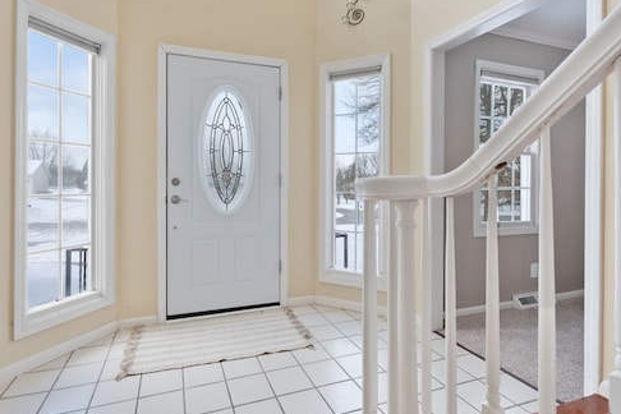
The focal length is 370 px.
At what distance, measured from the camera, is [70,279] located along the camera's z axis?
2400 millimetres

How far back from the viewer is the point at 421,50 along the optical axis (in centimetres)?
269

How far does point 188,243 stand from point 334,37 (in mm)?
2112

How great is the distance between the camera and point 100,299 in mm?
2505

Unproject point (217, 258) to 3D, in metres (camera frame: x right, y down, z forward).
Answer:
(-0.76, 0.41, 2.96)

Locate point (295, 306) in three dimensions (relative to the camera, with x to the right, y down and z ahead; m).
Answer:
(-0.14, 0.84, 3.25)

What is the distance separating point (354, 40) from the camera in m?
3.02

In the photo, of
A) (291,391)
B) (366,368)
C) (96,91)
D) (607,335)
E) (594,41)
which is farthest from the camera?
(96,91)

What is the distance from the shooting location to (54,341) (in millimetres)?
2213

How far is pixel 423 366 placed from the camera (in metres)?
1.05

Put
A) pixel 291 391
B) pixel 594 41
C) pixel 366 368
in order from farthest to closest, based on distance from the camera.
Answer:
1. pixel 291 391
2. pixel 366 368
3. pixel 594 41

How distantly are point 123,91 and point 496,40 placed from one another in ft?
10.1

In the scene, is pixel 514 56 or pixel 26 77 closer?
pixel 26 77

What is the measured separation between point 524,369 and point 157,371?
2.06 meters

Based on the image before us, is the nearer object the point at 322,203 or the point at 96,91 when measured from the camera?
the point at 96,91

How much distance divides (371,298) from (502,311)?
2.75 meters

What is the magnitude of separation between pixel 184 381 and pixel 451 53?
9.84ft

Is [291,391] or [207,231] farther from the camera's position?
[207,231]

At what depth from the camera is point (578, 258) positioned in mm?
3702

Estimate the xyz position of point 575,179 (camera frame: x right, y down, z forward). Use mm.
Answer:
(2482, -274, 3670)

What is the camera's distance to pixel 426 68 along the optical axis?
8.69ft

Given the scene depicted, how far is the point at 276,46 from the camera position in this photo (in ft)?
10.1

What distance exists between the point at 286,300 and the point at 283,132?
4.76 ft
